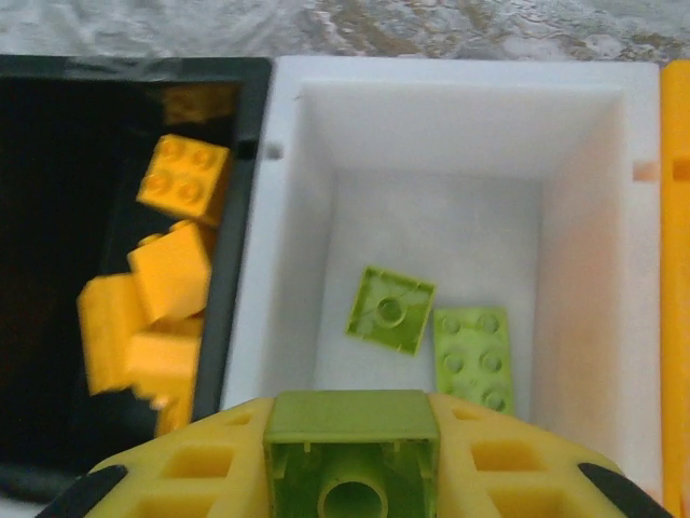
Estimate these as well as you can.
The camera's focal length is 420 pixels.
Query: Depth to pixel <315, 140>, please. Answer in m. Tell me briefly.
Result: Measured from the camera, pixel <315, 140> is 0.163 m away.
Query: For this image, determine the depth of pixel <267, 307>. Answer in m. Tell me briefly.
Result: The camera is separated from pixel <267, 307> by 0.130 m.
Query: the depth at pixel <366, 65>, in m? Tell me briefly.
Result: The camera sees pixel <366, 65> at a depth of 0.138 m.
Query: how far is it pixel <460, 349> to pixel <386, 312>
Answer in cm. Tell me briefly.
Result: As the crow flies, pixel <460, 349> to pixel <386, 312> is 3.6 cm.
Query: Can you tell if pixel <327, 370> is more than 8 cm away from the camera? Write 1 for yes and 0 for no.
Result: 1
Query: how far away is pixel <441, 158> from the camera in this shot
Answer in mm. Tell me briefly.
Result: The distance between the lens and pixel <441, 158> is 184 mm.
